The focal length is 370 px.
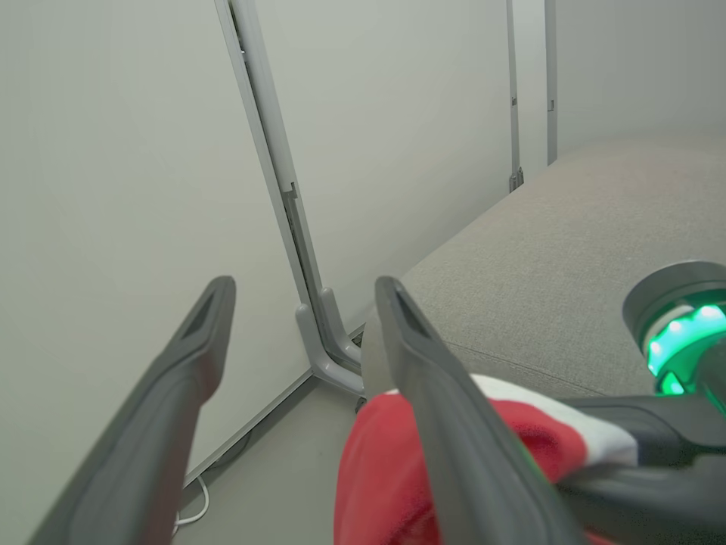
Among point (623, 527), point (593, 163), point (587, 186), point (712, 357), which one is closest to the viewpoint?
point (623, 527)

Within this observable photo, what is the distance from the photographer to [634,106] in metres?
1.253

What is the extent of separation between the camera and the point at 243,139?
64.0cm

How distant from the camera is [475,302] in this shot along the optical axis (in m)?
0.507

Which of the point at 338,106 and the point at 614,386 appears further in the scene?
the point at 338,106

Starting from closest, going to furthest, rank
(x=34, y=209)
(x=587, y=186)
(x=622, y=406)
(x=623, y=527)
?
1. (x=623, y=527)
2. (x=622, y=406)
3. (x=34, y=209)
4. (x=587, y=186)

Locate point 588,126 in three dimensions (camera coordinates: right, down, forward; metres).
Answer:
(0.809, -0.525, 1.392)

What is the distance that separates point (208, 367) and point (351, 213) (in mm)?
824

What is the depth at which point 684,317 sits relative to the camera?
137 millimetres

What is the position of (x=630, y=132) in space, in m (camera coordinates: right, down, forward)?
(0.882, -0.466, 1.289)

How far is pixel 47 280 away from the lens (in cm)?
44.7

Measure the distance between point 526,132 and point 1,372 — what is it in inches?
68.04

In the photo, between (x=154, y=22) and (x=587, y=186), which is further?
(x=587, y=186)

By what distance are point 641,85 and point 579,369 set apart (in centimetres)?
125.8

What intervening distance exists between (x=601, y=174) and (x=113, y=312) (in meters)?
0.935

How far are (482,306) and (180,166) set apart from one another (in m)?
0.500

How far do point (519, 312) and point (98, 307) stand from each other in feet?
1.894

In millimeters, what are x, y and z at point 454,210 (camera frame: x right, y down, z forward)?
(303, -206, 1264)

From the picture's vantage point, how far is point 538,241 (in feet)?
1.946

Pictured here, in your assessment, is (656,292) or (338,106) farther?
(338,106)

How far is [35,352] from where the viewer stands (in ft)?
1.475

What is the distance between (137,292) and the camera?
54.1 cm

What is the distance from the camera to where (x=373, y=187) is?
0.936 meters
